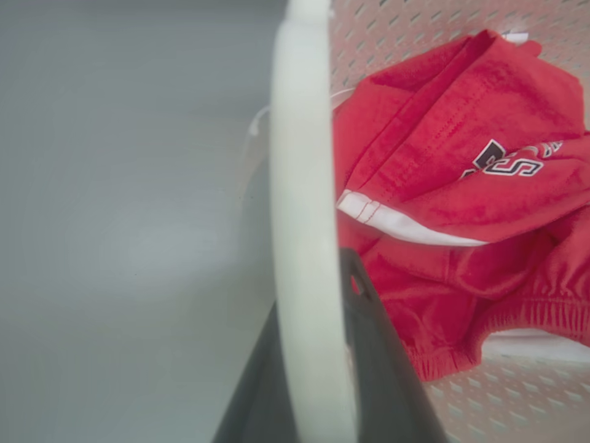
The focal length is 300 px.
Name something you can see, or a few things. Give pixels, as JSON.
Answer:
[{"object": "handle", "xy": [302, 216]}]

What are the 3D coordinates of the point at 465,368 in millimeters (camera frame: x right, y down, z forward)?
(102, 88, 166)

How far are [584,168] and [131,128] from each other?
262 millimetres

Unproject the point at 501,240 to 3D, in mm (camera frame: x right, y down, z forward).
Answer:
(114, 11, 154)

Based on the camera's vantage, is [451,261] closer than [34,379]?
Yes

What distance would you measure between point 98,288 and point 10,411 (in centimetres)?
9.4

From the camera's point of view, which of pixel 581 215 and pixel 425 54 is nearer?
pixel 581 215

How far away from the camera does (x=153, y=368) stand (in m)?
0.203

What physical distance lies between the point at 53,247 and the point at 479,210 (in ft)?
0.808

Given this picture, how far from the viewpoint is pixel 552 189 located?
0.143 m

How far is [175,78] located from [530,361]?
281mm

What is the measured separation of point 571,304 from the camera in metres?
0.123

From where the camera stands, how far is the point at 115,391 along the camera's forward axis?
201 millimetres

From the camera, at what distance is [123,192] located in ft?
0.654

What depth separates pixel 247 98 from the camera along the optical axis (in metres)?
0.207

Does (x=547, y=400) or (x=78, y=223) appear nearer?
(x=547, y=400)

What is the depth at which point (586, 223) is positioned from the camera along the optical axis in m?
0.130

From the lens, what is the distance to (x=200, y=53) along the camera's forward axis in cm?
20.3
